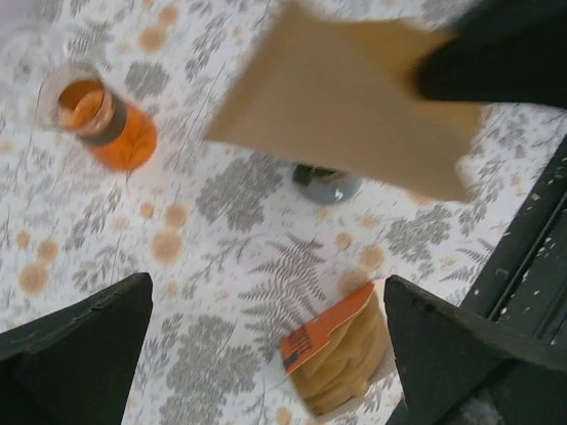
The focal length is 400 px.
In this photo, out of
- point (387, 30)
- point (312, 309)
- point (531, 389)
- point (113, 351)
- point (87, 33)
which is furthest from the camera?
point (87, 33)

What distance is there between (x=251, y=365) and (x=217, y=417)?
0.074 meters

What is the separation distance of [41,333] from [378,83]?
93mm

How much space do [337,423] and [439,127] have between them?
443mm

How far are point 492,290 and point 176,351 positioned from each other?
38.6 cm

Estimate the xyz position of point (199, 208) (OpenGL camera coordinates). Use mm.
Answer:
(-107, 5, -507)

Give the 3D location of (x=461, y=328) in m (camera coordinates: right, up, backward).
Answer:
(0.041, -0.026, -0.091)

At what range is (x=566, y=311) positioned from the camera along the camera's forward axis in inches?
18.22

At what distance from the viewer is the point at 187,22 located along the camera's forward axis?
55.3 centimetres

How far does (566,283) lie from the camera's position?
0.469 m

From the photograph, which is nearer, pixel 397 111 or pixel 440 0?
pixel 397 111

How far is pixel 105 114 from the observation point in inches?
16.37

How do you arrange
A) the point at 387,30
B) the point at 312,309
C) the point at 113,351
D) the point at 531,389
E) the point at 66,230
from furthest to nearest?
the point at 66,230
the point at 312,309
the point at 113,351
the point at 387,30
the point at 531,389

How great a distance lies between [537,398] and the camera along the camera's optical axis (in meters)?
0.063

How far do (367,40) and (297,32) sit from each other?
0.015 m

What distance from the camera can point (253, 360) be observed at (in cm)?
47.2

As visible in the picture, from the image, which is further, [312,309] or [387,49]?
[312,309]

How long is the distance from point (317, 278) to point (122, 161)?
28.1 cm

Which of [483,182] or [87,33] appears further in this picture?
[87,33]

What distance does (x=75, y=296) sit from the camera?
1.627ft

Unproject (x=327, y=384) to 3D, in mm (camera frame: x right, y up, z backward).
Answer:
(41, -159, -364)

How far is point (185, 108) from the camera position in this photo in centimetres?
53.2

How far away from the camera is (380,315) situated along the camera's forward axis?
42.7cm
